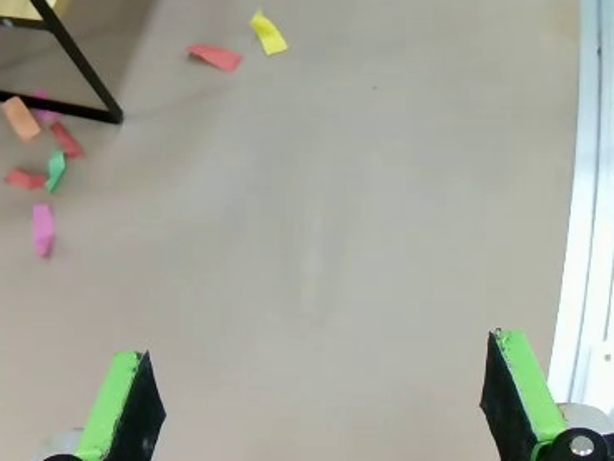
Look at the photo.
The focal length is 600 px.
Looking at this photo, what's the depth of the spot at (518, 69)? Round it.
Close to 51 cm.
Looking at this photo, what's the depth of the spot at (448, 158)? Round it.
Close to 49 cm.
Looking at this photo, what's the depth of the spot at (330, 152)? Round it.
Close to 50 cm.
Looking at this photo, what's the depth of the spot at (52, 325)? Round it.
Close to 47 cm.
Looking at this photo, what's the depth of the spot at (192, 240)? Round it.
Close to 48 cm.
